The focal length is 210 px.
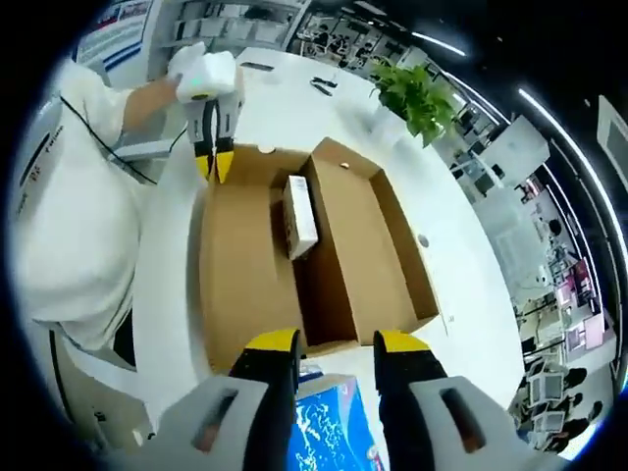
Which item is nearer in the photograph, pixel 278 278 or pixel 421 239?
pixel 278 278

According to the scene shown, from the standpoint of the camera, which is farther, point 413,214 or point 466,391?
point 413,214

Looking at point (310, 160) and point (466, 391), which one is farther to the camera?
point (310, 160)

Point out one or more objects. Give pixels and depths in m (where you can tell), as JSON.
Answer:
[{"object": "blue tissue pack", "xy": [329, 437]}, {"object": "shoe box", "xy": [343, 245], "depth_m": 0.266}, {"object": "counter", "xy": [178, 294], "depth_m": 0.213}]

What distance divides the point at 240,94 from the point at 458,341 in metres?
0.644

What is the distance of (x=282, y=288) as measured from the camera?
284mm

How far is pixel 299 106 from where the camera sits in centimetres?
59.0

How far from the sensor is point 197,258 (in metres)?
0.250

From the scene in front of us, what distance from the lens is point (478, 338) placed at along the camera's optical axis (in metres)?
0.423

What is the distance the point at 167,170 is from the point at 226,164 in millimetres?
169

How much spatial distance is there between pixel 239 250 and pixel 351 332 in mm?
192

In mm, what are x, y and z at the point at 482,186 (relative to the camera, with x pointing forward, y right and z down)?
(3354, 3163, -1097)

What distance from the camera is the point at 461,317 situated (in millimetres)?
428

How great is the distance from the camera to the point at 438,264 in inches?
18.88

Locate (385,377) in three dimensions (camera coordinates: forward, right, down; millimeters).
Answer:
(72, 23, 59)

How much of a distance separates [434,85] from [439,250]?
55.8cm

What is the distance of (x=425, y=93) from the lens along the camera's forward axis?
49.4 centimetres

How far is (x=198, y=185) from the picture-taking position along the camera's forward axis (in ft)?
0.989
